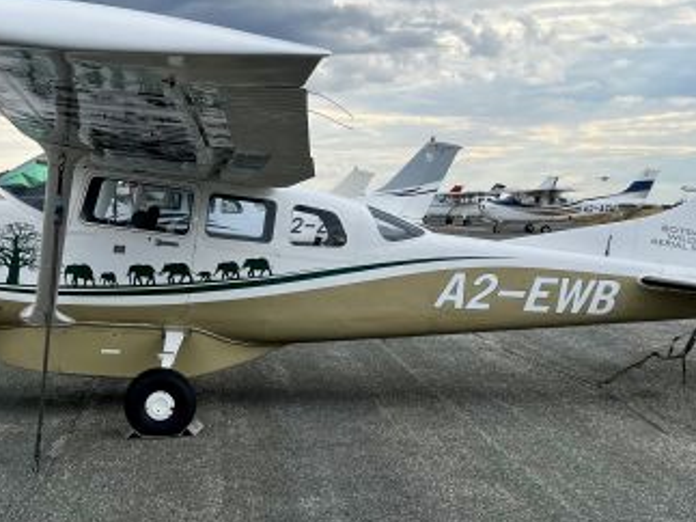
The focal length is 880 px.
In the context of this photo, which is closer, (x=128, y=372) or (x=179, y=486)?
(x=179, y=486)

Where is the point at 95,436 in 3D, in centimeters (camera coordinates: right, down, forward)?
(-187, 130, 641)

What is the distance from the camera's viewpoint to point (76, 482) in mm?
5302

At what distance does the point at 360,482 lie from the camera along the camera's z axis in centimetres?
548

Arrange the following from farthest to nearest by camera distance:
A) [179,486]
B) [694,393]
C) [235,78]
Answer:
[694,393] → [179,486] → [235,78]

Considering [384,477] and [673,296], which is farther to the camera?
[673,296]

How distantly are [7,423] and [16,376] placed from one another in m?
2.03

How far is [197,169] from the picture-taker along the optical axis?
23.4ft

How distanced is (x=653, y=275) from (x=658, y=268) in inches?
6.7

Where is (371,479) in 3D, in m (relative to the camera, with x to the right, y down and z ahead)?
(0.14, 1.37, 5.53)

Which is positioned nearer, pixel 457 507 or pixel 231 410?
pixel 457 507

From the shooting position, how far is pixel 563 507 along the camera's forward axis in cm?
513

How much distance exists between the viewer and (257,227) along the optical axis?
746 cm

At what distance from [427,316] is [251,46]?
13.4 ft

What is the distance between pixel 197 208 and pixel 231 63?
10.6 feet

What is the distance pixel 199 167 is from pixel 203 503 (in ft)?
9.87

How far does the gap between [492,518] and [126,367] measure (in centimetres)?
350

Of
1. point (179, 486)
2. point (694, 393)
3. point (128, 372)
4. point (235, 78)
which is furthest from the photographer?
point (694, 393)

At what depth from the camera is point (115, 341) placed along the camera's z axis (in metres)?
7.12

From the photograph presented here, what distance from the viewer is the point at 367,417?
24.0 ft

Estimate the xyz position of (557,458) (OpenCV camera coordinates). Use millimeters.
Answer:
(1451, 1376, 6224)

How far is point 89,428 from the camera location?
666cm

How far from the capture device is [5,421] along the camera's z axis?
6.75 m
